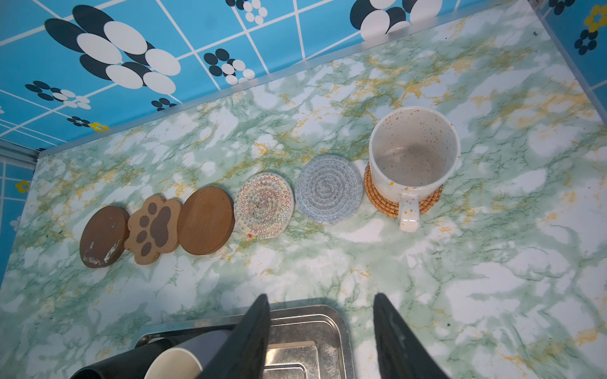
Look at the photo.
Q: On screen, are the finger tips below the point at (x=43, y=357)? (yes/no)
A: No.
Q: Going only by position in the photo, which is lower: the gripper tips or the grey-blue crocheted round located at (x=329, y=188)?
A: The gripper tips.
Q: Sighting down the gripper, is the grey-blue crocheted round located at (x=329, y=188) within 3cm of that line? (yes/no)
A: No.
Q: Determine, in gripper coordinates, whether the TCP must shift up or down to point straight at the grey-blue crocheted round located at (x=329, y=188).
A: Down.
